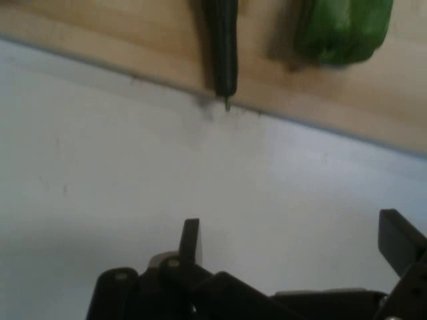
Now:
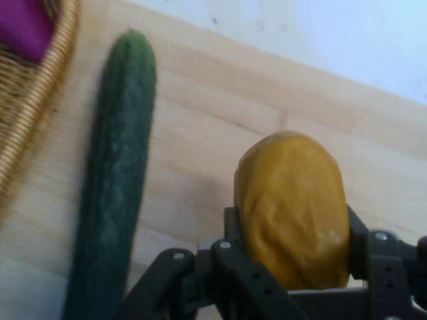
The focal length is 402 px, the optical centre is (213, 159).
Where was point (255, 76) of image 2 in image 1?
out of view
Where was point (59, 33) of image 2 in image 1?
out of view
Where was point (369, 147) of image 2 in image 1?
out of view
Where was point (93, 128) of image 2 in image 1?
out of view
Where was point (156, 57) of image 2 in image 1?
out of view
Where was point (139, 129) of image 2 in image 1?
out of view
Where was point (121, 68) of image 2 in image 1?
out of view
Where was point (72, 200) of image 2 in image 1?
out of view
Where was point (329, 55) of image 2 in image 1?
out of view
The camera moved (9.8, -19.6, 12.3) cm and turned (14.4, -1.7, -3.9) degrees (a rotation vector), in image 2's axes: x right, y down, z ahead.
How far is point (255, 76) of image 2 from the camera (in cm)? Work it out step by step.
In image 1: out of view, so can't triangulate
Depth ≈ 33.9 cm
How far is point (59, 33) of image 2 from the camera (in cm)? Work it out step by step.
In image 1: out of view, so can't triangulate
Depth ≈ 25.9 cm
